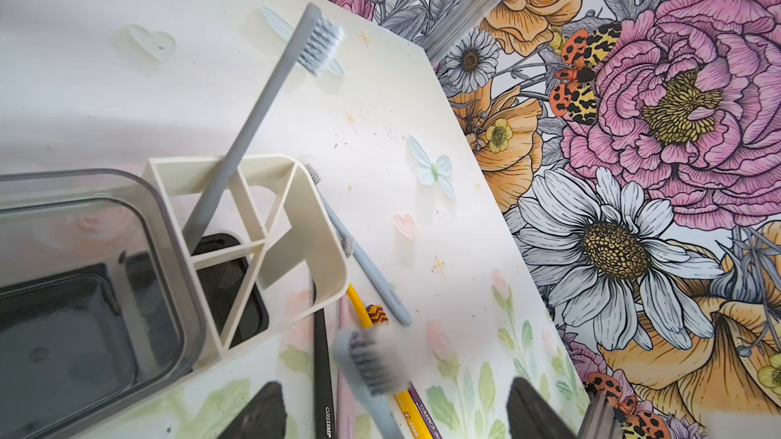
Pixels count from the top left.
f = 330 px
the grey toothbrush located at (316, 38) horizontal side vs hand	left
camera depth of the grey toothbrush located at (316, 38) (mm)	122
vertical error from the tool axis to the grey toothbrush located at (316, 38), wrist view (mm; positive means up)	+87
